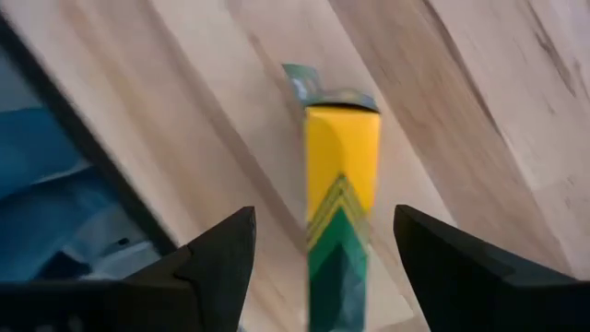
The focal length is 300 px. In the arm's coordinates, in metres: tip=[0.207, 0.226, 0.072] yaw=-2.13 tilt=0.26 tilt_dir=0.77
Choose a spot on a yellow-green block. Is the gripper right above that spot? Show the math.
Yellow-green block: at (341, 175)
Going straight down, the gripper lands at: (331, 211)
Gap right in the image ≈ 0.003 m
Gap up in the image ≈ 0.015 m
Image right, in the arm's axes = (cos(yaw), sin(yaw)) = (cos(-2.13), sin(-2.13)) = (-0.531, -0.848)
Image up, in the arm's axes = (-sin(yaw), cos(yaw)) = (0.848, -0.531)
Move = gap right · image right + gap up · image up = 0.003 · (-0.531, -0.848) + 0.015 · (0.848, -0.531) = (0.011, -0.011) m
Goal = tip + move = (0.207, 0.226) + (0.011, -0.011) = (0.218, 0.215) m
Length of the move = √(0.011² + (-0.011)²) = 0.016 m
Lined up (within 0.02 m)? 0.016 < 0.02, so yes
